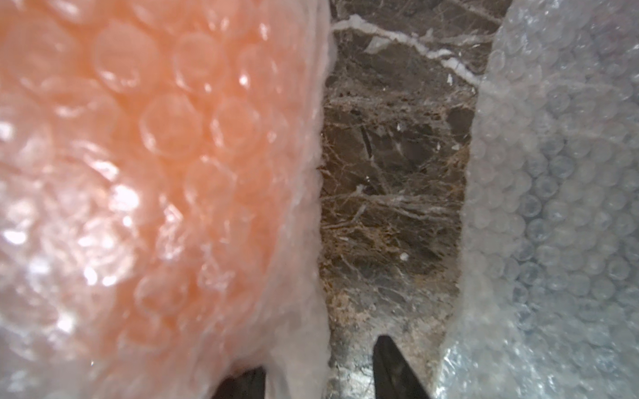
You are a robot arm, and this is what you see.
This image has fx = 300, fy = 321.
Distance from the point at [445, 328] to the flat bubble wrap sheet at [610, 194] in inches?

Around 3.8 inches.

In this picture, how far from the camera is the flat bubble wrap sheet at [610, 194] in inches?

Around 5.5 inches.

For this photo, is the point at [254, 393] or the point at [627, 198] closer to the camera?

The point at [254, 393].

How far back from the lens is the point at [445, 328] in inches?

Around 6.1 inches.

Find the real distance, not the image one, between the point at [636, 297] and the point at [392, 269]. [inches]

Around 4.2 inches.

